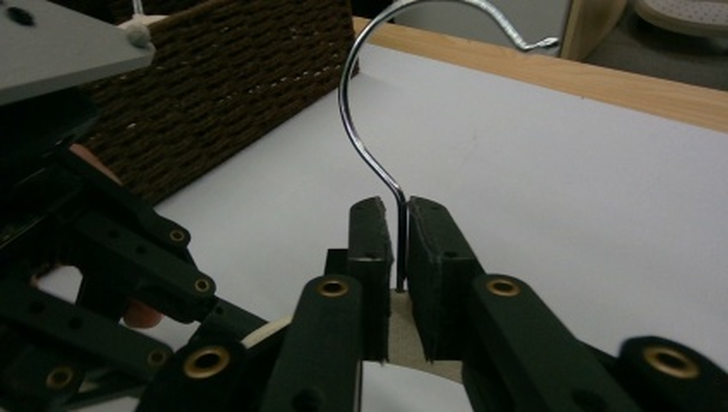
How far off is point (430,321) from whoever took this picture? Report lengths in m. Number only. 0.079
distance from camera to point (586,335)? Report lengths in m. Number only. 0.191
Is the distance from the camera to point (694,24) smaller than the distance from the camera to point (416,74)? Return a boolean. False
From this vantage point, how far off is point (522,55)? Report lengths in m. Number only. 0.428
